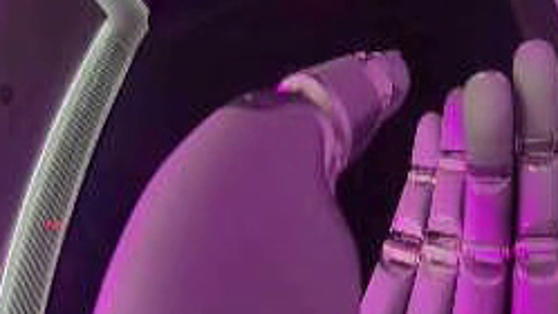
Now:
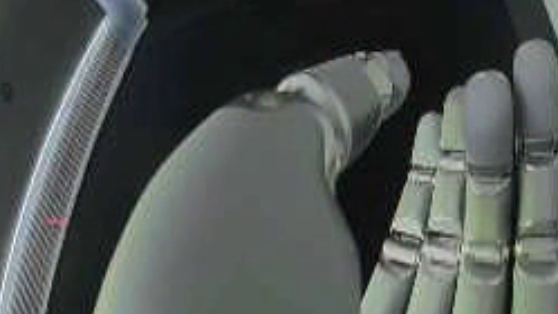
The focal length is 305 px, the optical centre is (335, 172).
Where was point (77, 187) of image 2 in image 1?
[76, 189]
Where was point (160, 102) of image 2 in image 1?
[160, 104]
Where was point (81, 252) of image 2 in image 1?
[80, 255]
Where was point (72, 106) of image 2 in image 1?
[72, 108]
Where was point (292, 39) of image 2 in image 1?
[293, 42]
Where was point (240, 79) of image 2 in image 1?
[241, 80]
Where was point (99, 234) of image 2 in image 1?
[98, 237]
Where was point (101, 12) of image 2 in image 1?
[103, 14]
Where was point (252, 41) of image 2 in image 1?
[252, 44]
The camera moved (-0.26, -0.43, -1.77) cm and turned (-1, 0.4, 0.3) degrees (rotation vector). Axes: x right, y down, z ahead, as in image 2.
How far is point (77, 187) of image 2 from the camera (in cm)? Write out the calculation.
Same point in image 1: (76, 189)
Lens distortion: too large to triangulate
Depth ≈ 122.7 cm
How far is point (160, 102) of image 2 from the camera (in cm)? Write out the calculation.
Same point in image 1: (160, 104)
Lens distortion: too large to triangulate
Depth ≈ 119.3 cm
